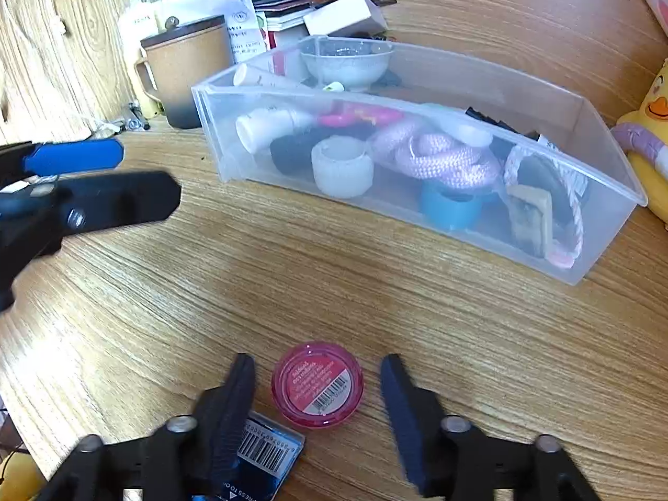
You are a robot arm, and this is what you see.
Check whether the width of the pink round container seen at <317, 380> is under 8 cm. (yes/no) Yes
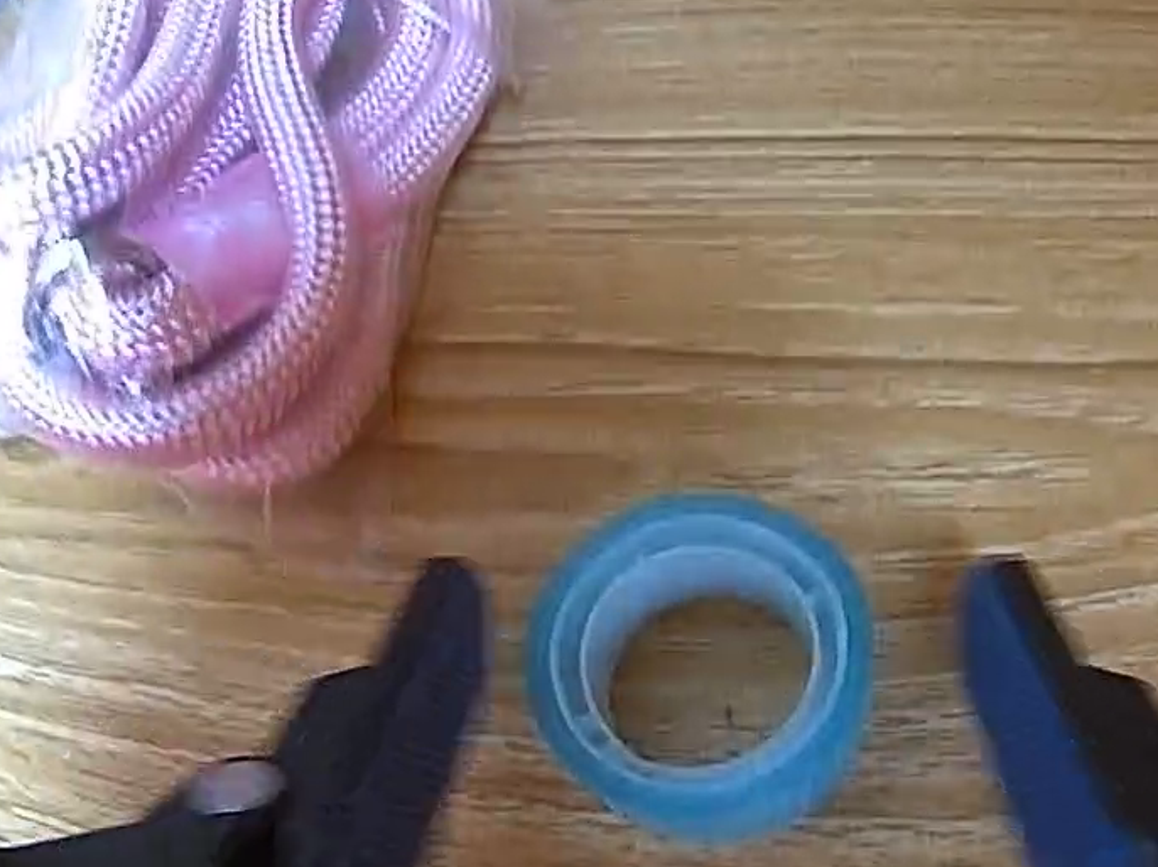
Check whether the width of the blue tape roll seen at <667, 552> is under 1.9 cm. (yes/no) No
